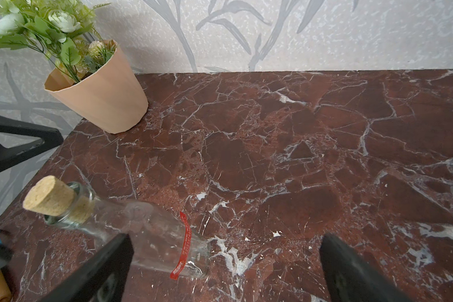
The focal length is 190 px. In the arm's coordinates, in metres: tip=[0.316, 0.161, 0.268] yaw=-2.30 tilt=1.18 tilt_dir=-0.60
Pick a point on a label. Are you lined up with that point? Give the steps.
Label: at (185, 253)
Where the gripper would land, going straight down: (273, 285)
Gap right in the image: about -0.086 m
Gap up in the image: about 0.021 m
Image right, in the arm's axes = (cos(yaw), sin(yaw)) = (cos(-2.30), sin(-2.30)) = (-0.666, -0.746)
Image up, in the arm's axes = (-sin(yaw), cos(yaw)) = (0.746, -0.666)
Move = gap right * image right + gap up * image up = -0.086 * (-0.666, -0.746) + 0.021 * (0.746, -0.666) = (0.073, 0.050) m
Goal = tip + move = (0.316, 0.161) + (0.073, 0.050) = (0.389, 0.211) m
Distance to move = sqrt(0.073^2 + 0.050^2) = 0.088 m
Lined up (within 0.02 m)? 0.088 >= 0.02, so no
